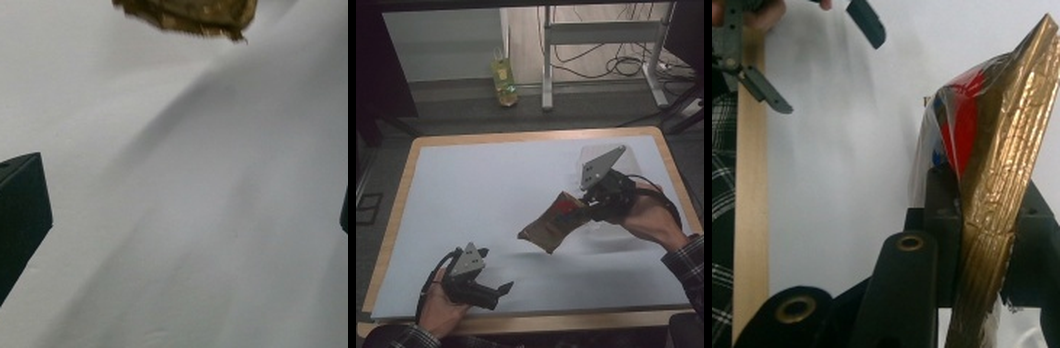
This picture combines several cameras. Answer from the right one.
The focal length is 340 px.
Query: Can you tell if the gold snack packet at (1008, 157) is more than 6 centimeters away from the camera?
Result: yes
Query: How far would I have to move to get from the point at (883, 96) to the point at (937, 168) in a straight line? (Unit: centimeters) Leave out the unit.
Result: 22.6
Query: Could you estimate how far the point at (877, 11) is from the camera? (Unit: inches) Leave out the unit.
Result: 14.1
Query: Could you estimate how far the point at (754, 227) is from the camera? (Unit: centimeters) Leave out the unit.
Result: 29.2
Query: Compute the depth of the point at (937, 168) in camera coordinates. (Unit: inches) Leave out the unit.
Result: 4.3
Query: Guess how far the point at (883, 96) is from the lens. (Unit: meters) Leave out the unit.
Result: 0.322
